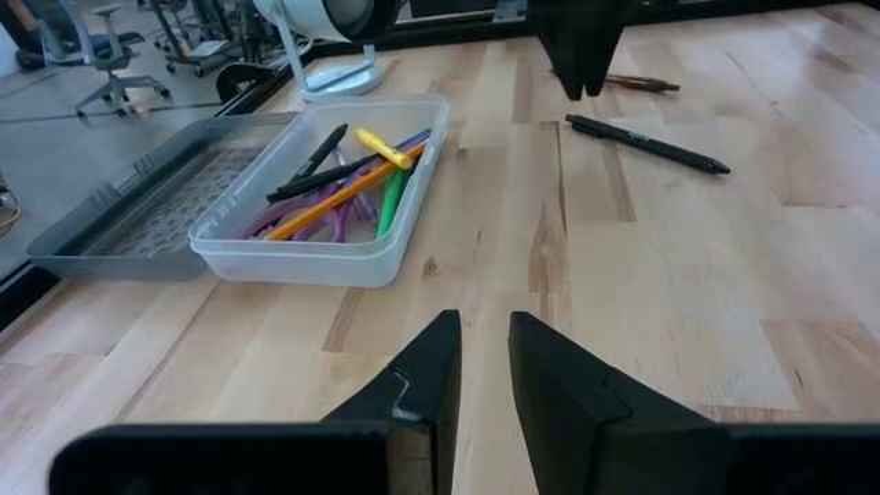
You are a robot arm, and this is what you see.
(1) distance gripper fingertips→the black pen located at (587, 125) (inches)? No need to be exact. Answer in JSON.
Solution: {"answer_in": 12}
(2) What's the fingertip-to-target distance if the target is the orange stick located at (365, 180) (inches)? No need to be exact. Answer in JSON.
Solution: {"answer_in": 9}
